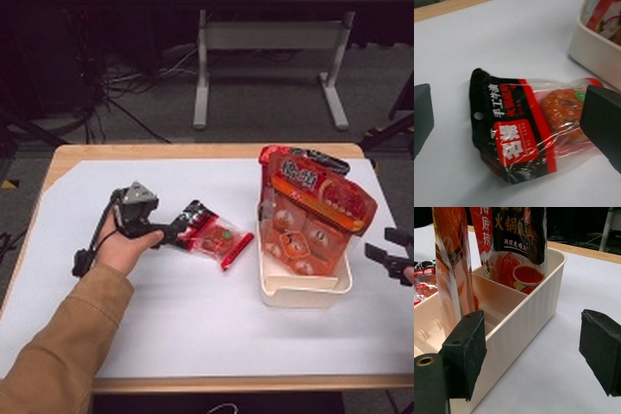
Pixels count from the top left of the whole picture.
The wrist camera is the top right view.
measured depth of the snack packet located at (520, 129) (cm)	17
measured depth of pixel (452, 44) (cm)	24
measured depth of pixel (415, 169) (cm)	14
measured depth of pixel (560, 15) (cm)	35
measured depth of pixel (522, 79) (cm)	22
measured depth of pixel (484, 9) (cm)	32
